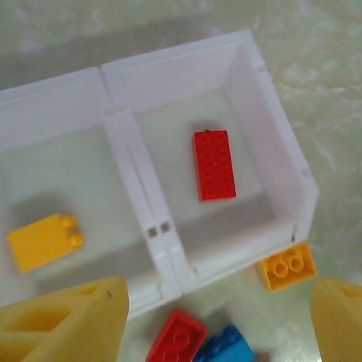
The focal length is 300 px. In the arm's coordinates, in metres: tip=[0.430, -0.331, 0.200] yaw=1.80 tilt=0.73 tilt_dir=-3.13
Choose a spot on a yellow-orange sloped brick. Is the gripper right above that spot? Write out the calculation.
Yellow-orange sloped brick: pixel (44, 239)
Spot straight below the gripper: (188, 255)
Gap right in the image ≈ -0.108 m
Gap up in the image ≈ 0.010 m
Image right, in the arm's axes = (cos(yaw), sin(yaw)) = (cos(1.80), sin(1.80)) = (-0.227, 0.974)
Image up, in the arm's axes = (-sin(yaw), cos(yaw)) = (-0.974, -0.227)
Move = gap right × image right + gap up × image up = -0.108 × (-0.227, 0.974) + 0.010 × (-0.974, -0.227) = (0.015, -0.107) m
New position = tip + move = (0.430, -0.331) + (0.015, -0.107) = (0.445, -0.438) m
Distance to move = √(0.015² + (-0.107)²) = 0.108 m
Lined up (within 0.02 m)? 0.108 ≥ 0.02, so no
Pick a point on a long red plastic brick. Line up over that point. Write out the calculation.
Long red plastic brick: pixel (214, 165)
Spot straight below the gripper: (188, 255)
Gap right in the image ≈ 0.025 m
Gap up in the image ≈ 0.077 m
Image right, in the arm's axes = (cos(yaw), sin(yaw)) = (cos(1.80), sin(1.80)) = (-0.227, 0.974)
Image up, in the arm's axes = (-sin(yaw), cos(yaw)) = (-0.974, -0.227)
Move = gap right × image right + gap up × image up = 0.025 × (-0.227, 0.974) + 0.077 × (-0.974, -0.227) = (-0.081, 0.007) m
New position = tip + move = (0.430, -0.331) + (-0.081, 0.007) = (0.349, -0.324) m
Distance to move = √((-0.081)² + 0.007²) = 0.081 m
Lined up already (within 0.02 m)? 0.081 ≥ 0.02, so no
